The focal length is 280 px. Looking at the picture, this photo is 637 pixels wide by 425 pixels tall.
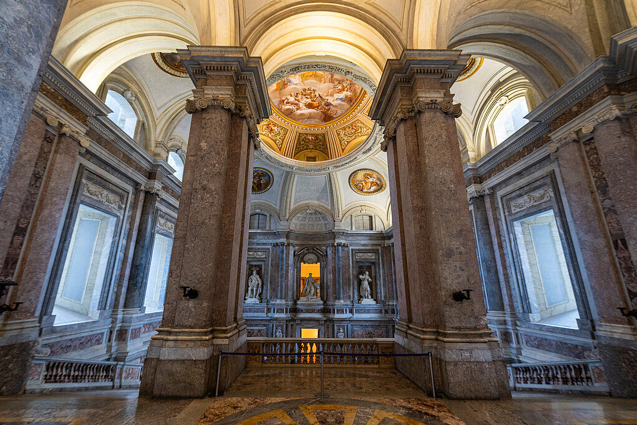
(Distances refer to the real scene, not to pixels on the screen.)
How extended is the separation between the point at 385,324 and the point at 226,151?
50.2ft

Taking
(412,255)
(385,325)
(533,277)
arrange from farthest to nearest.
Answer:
1. (385,325)
2. (533,277)
3. (412,255)

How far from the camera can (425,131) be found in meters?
5.21

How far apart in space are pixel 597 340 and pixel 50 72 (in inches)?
539

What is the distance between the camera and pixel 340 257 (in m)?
18.1

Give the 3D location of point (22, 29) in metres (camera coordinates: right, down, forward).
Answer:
(-1.62, -1.00, 1.50)

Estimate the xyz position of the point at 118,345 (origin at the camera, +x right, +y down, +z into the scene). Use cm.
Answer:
(-657, 437, 915)

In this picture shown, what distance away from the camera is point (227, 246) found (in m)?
4.92

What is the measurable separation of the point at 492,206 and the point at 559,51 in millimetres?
4936

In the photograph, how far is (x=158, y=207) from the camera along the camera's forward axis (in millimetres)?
11533

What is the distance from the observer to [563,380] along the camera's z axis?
6343mm

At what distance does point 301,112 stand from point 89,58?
32.5ft

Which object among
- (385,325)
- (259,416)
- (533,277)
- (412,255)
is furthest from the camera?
(385,325)

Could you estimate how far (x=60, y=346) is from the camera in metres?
7.13

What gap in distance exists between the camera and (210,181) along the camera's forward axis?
4796 millimetres

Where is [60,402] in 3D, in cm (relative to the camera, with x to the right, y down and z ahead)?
(-355, 261, 383)

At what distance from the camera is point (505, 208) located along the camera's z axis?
9.86 m

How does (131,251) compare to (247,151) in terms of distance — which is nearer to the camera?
(247,151)

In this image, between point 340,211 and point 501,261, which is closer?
point 501,261

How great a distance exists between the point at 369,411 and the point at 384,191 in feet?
52.2

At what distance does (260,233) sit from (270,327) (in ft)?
18.8

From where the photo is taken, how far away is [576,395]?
5228mm

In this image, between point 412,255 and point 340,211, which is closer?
point 412,255
